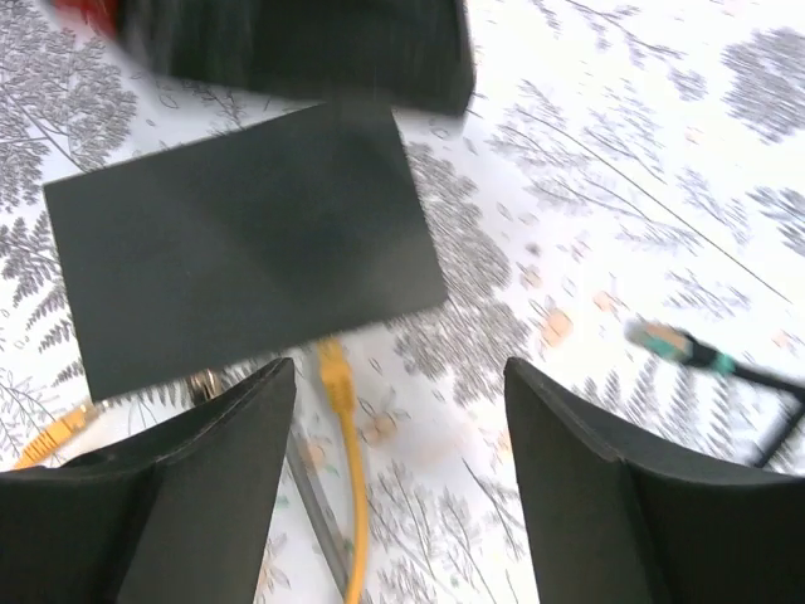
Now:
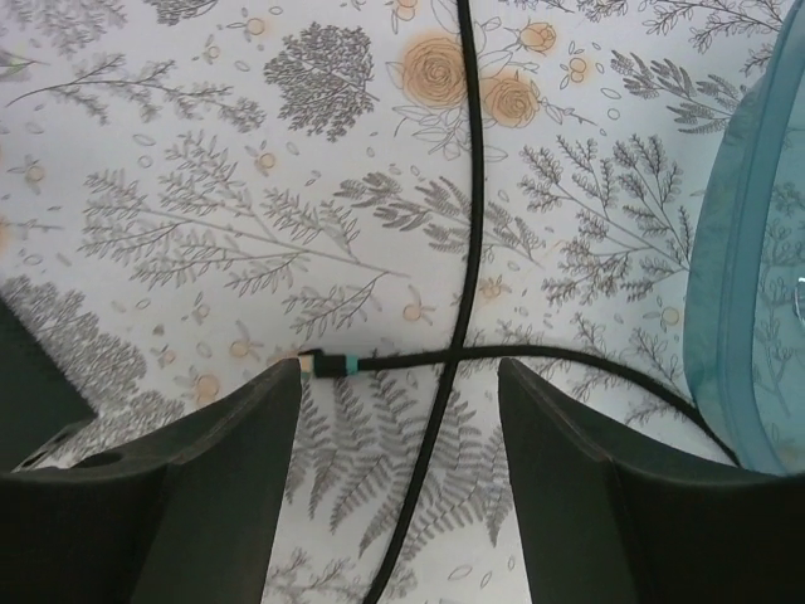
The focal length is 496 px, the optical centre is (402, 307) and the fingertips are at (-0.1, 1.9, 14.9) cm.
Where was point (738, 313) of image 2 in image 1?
out of view
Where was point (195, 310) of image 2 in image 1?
[574, 244]
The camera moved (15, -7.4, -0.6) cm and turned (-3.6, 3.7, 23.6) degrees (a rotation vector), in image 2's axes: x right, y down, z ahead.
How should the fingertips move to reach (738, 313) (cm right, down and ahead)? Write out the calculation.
Same point in image 1: out of view, so can't triangulate
Depth by eye ≈ 19.4 cm
Right of the camera ≈ 13.3 cm
Down from the camera ≈ 0.3 cm
Offset = (right, down, depth) − fingertips = (13.3, 0.3, 19.4) − (-0.1, 1.9, 14.9) = (13.4, -1.6, 4.5) cm
Between the fingers? no
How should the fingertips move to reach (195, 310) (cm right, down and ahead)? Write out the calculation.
Same point in image 1: (574, 244)
Lens distortion: small
Without the rotation = (574, 244) rotated by (3.6, -3.7, -23.6) degrees = (496, 157)
Parallax in x = 496 − 195 = 301 px
Pixels from centre = 496 − 402 = 94 px
Depth = (focal length × move right − pixels from centre × move ahead) / parallax = (496 × 15 − 94 × (-0.6)) / 301 = (7440 − (-56.4)) / 301 = 7496.4 / 301 = 24.9 cm
Right of the camera = (x − centre x) × depth / focal length = (195 − 402) × 24.9 / 496 = -10.4 cm
Down from the camera = (y − centre y) × depth / focal length = (310 − 307) × 24.9 / 496 = 0.2 cm
Offset = (right, down, depth) − fingertips = (-10.4, 0.2, 24.9) − (-0.1, 1.9, 14.9) = (-10.3, -1.7, 10.0) cm
Between the fingers? no
